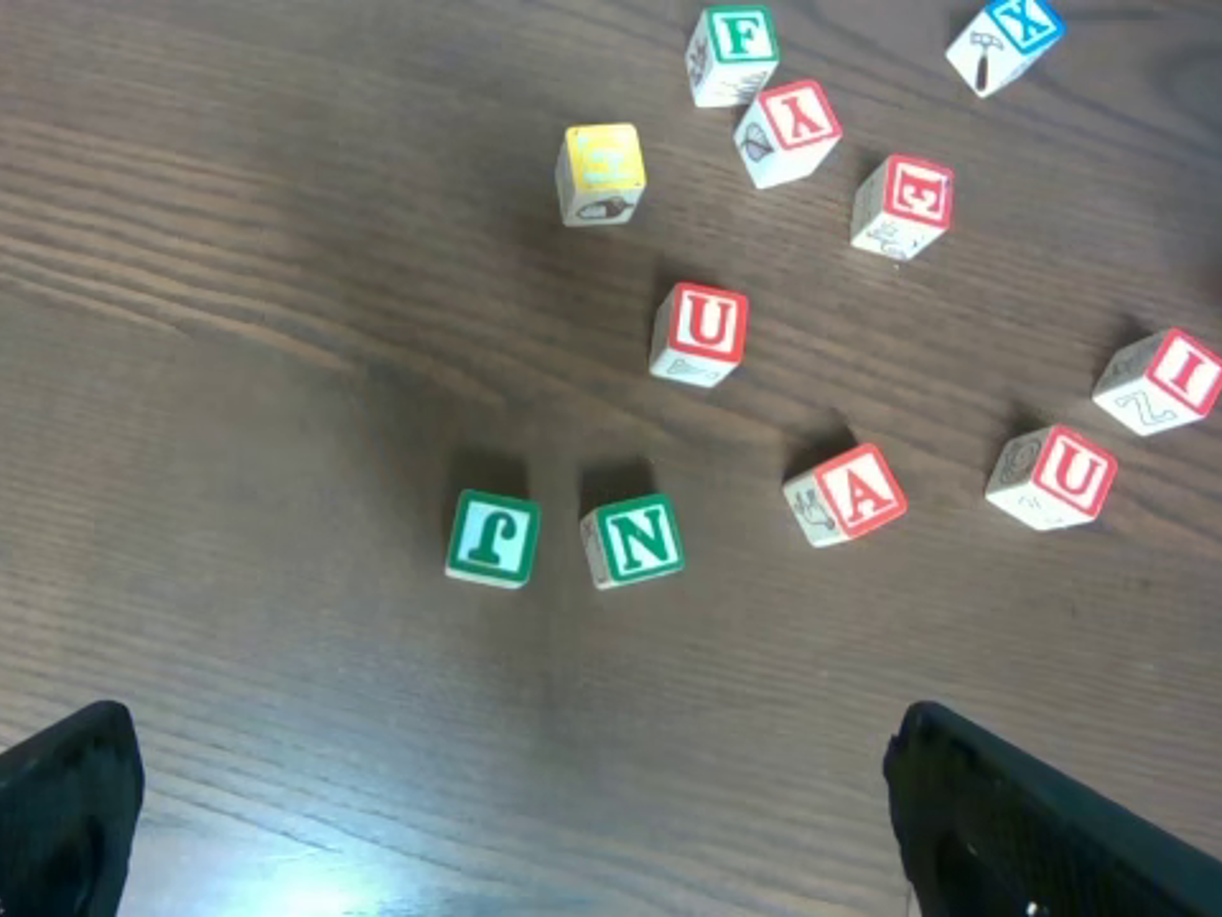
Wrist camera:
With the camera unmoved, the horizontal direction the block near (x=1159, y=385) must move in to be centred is left.
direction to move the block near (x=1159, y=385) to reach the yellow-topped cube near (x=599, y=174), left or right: left
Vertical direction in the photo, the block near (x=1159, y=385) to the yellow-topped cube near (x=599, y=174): up.
